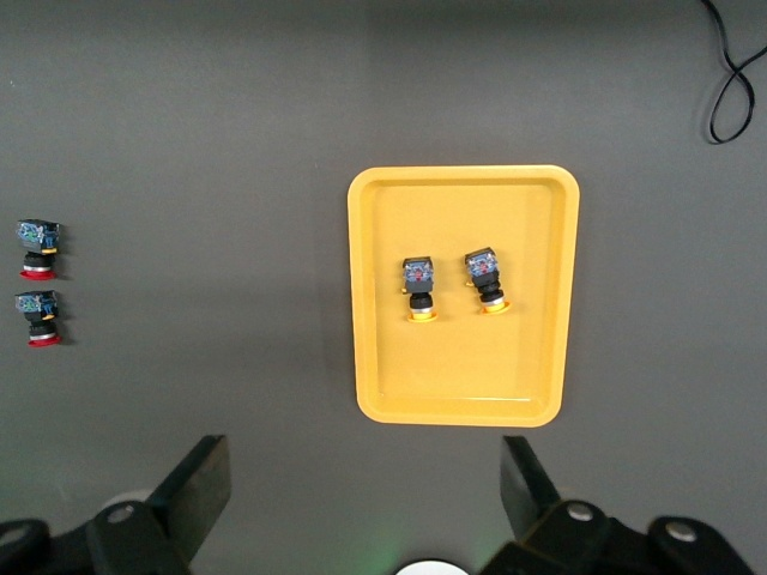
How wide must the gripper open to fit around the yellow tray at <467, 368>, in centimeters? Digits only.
26.6
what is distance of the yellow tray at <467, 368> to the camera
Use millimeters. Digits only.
626
